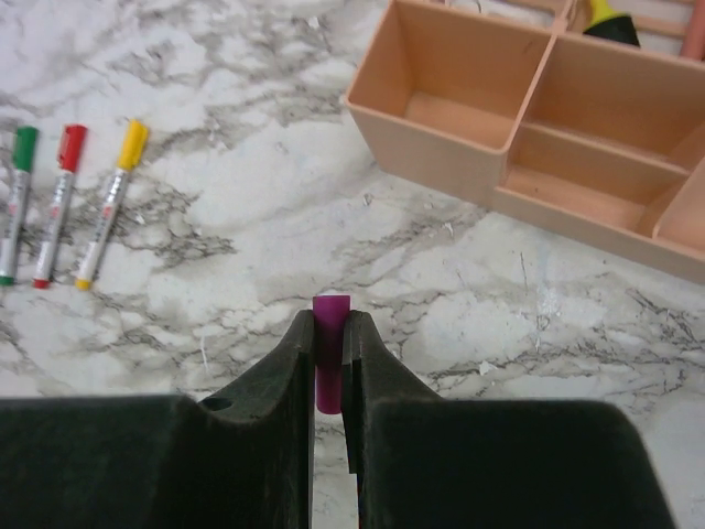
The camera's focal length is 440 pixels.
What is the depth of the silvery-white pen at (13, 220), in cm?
38.2
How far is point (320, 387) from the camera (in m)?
0.144
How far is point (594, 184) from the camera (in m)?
0.247
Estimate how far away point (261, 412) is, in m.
0.067
